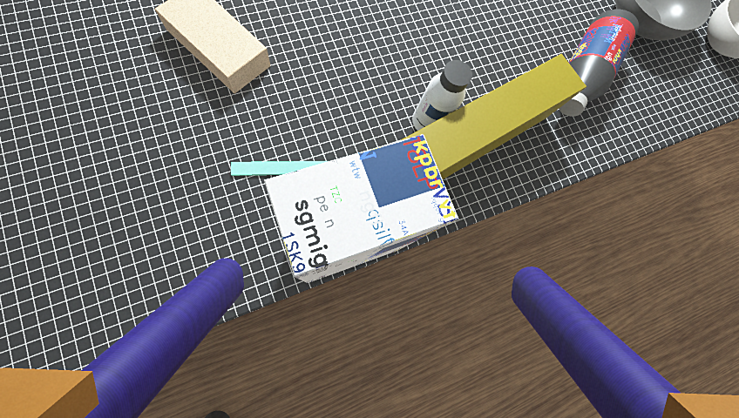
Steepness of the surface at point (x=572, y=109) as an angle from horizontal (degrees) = 90
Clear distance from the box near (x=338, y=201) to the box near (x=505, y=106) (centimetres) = 1.5
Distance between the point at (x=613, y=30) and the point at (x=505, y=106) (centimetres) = 22.1
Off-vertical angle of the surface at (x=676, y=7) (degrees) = 44
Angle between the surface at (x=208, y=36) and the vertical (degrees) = 90
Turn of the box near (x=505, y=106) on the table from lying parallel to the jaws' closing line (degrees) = 34
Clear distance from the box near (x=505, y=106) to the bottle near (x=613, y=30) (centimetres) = 0.7
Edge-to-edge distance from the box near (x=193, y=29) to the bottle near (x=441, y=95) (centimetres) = 19.2
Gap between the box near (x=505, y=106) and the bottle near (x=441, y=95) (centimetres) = 0.5
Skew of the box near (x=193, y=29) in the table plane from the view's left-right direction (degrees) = 43
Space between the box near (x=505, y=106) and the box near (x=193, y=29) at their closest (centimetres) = 19.0
